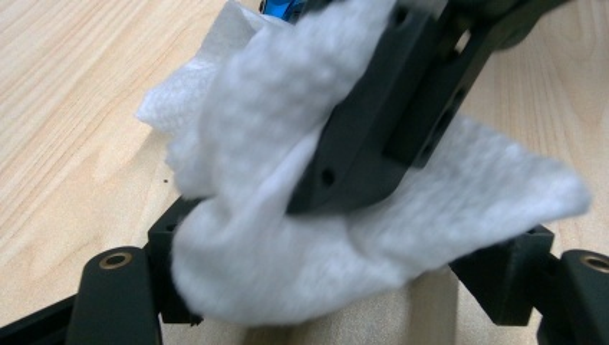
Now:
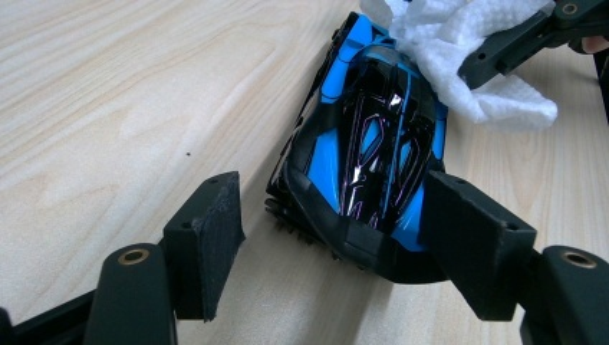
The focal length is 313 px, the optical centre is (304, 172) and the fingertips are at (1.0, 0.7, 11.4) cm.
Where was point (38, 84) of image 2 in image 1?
[11, 154]
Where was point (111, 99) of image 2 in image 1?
[81, 146]
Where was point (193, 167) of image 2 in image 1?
[173, 193]
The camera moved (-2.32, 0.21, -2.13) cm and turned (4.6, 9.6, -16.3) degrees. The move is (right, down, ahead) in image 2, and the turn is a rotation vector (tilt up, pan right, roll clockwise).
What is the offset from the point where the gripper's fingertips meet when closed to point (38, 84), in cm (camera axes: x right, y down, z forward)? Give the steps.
Same point in image 1: (11, 154)
Lens distortion: small
Corrected for the turn = (11, 154) rotated by (-4.6, -9.6, 16.3) degrees = (-83, 73)
Shift in x = -83 - 38 = -121 px
Pixels from centre = -83 - 304 = -387 px
Depth = (focal length · move right - pixels from centre · move ahead) / shift = (313 · (-2.32) - (-387) · (-2.13)) / (-121) = (-726.16 - 824.31) / (-121) = -1550.47 / (-121) = 12.8 cm
Right of the camera ≈ -11.0 cm
Down from the camera ≈ -3.7 cm
From the fingertips = (right, down, depth) - fingertips = (-11.0, -3.7, 12.8) - (1.0, 0.7, 11.4) = (-12.0, -4.4, 1.4) cm
If I closed now, would that point be between the fingertips? no
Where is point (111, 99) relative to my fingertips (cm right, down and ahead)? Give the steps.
Same point in image 1: (81, 146)
Lens distortion: small
Corrected for the turn = (81, 146) rotated by (-4.6, -9.6, 16.3) degrees = (11, 91)
Shift in x = 11 - 111 = -100 px
Pixels from centre = 11 - 304 = -293 px
Depth = (focal length · move right - pixels from centre · move ahead) / shift = (313 · (-2.32) - (-293) · (-2.13)) / (-100) = (-726.16 - 624.09) / (-100) = -1350.25 / (-100) = 13.5 cm
Right of the camera = (x - centre x) · depth / focal length = (111 - 304) · 13.5 / 313 = -8.3 cm
Down from the camera = (y - centre y) · depth / focal length = (99 - 172) · 13.5 / 313 = -3.1 cm
From the fingertips = (right, down, depth) - fingertips = (-8.3, -3.1, 13.5) - (1.0, 0.7, 11.4) = (-9.3, -3.8, 2.1) cm
If I closed now, would that point be between the fingertips? no
